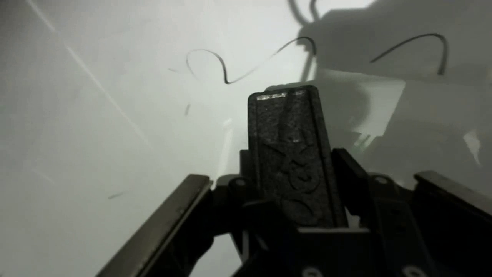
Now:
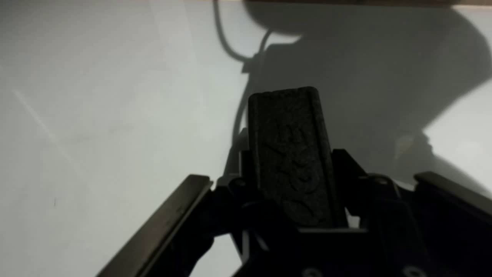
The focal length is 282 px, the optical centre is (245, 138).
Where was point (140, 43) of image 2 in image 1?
out of view
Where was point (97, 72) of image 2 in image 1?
out of view
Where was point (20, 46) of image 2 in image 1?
out of view
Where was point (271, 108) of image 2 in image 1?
moved
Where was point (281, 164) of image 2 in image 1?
moved
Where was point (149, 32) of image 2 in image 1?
out of view
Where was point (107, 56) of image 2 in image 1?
out of view
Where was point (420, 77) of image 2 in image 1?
out of view
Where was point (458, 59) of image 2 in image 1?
out of view
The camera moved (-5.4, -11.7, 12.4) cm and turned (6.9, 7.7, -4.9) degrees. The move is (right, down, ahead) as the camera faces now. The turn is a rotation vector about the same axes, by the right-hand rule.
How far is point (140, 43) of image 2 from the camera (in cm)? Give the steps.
Match in image 1: out of view, so can't triangulate
Depth by eye ~ 35.9 cm
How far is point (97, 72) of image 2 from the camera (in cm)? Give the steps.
Match in image 1: out of view, so can't triangulate
Depth by eye ~ 31.7 cm
